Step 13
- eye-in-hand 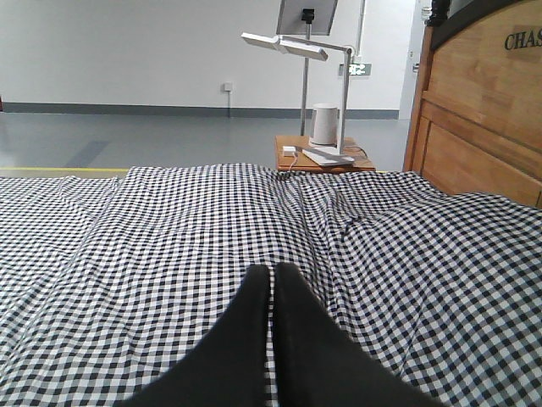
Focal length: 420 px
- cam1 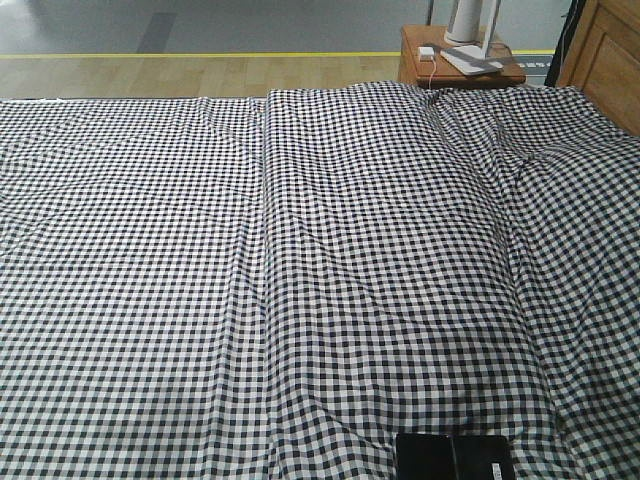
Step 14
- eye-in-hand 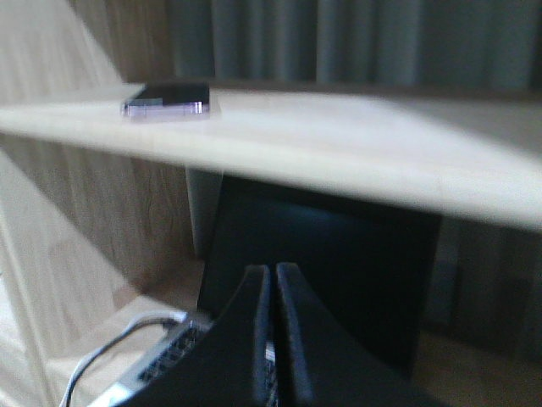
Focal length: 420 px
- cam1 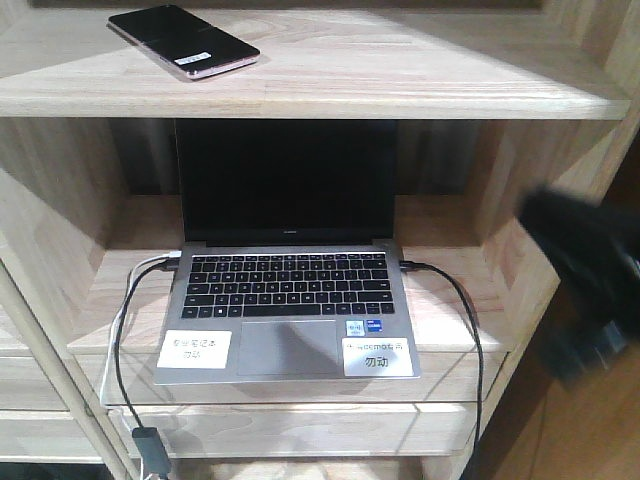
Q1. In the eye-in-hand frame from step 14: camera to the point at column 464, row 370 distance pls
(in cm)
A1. 51.2 cm

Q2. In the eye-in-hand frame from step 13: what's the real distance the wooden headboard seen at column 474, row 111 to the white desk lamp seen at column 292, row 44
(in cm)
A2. 65.5 cm

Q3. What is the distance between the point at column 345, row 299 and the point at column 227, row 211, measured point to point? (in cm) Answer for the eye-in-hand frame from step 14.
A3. 20.6 cm

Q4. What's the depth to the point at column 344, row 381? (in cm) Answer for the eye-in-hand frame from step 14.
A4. 6.4 cm

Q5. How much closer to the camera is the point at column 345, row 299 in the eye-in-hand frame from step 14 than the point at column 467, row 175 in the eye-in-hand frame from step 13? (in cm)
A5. 66.5 cm

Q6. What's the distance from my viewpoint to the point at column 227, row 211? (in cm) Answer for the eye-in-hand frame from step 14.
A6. 60.4 cm

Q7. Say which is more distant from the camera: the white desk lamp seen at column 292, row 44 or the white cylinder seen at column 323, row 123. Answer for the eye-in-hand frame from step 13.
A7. the white cylinder

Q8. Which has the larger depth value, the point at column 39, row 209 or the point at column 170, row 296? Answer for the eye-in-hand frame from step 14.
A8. the point at column 170, row 296

